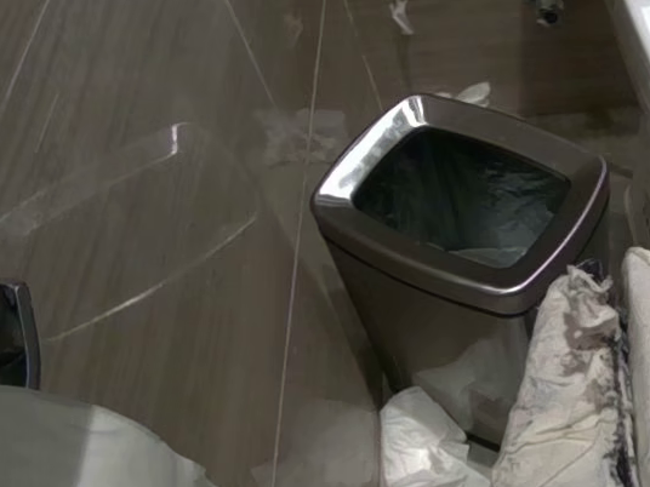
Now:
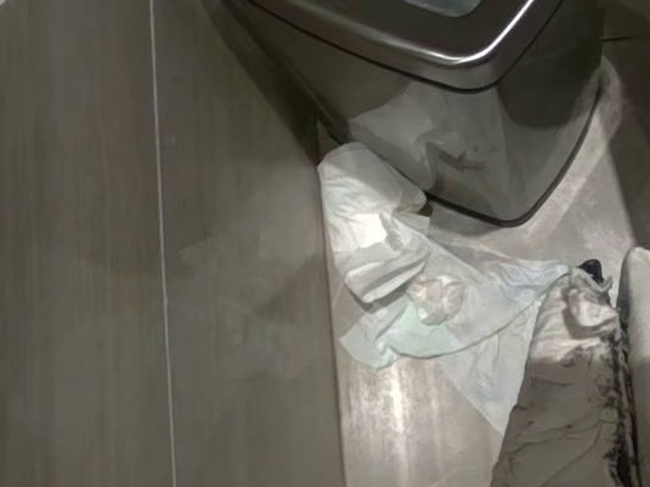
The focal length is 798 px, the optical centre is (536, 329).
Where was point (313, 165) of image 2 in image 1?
[378, 409]
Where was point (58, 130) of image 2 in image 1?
[237, 317]
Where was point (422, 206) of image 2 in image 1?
[463, 441]
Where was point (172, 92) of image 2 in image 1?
[298, 321]
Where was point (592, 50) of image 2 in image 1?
hidden
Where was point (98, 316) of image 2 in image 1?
[238, 442]
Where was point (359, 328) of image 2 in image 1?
out of view
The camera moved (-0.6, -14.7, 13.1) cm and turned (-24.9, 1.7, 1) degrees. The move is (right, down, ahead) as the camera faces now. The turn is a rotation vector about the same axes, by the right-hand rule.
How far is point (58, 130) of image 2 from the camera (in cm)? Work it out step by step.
Same point in image 1: (237, 317)
Lens distortion: small
With the camera's turn undone = (237, 317) rotated by (24.9, -1.7, -1) degrees = (171, -52)
Disparity in y = -52 - 130 = -182 px
Pixels from centre = -52 - 329 = -381 px
Depth = (focal length * move down - pixels from centre * move ahead) / disparity = (798 * (-14.7) - (-381) * 13.1) / (-182) = (-11730.6 - (-4991.1)) / (-182) = -6739.5 / (-182) = 37.0 cm
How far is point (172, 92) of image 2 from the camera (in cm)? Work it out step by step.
Same point in image 1: (298, 321)
Lens distortion: small
With the camera's turn undone = (298, 321) rotated by (24.9, -1.7, -1) degrees = (241, -48)
Disparity in y = -48 - 92 = -140 px
Pixels from centre = -48 - 329 = -377 px
Depth = (focal length * move down - pixels from centre * move ahead) / disparity = (798 * (-14.7) - (-377) * 13.1) / (-140) = (-11730.6 - (-4938.7)) / (-140) = -6791.9 / (-140) = 48.5 cm
